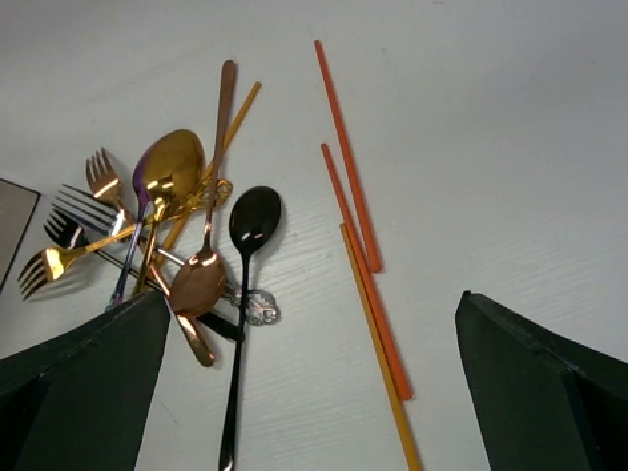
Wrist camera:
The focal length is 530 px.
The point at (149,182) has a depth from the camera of 40 centimetres.
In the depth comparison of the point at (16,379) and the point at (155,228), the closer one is the point at (16,379).
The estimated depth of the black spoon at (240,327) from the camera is 37 centimetres.
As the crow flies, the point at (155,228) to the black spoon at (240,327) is 10 centimetres.
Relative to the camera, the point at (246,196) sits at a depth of 39 centimetres.
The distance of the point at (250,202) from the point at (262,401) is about 14 centimetres.
